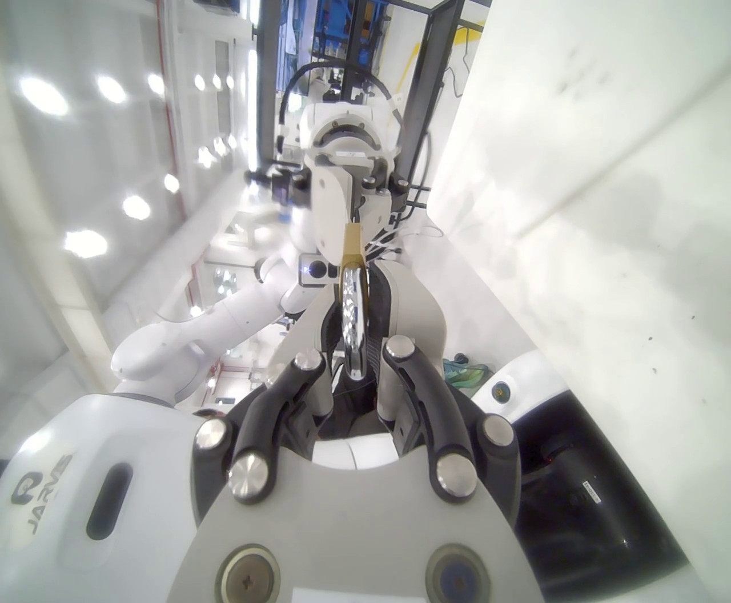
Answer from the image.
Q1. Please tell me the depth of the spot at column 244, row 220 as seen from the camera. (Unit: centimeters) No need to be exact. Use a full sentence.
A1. From the lens, the spot at column 244, row 220 is about 551 centimeters away.

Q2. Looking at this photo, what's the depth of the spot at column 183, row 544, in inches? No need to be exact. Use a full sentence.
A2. The distance between the lens and the spot at column 183, row 544 is 10 inches.

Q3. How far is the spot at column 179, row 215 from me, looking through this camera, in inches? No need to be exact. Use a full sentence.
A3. The distance from the camera to the spot at column 179, row 215 is 190 inches.

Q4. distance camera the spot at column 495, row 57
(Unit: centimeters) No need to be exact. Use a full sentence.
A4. From the viewpoint of this photo, the spot at column 495, row 57 is 37 centimeters away.

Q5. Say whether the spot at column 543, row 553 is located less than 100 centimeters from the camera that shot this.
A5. yes

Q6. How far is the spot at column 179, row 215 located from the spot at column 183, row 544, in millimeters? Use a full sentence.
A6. Measured point to point, the spot at column 179, row 215 and the spot at column 183, row 544 are 5766 millimeters apart.

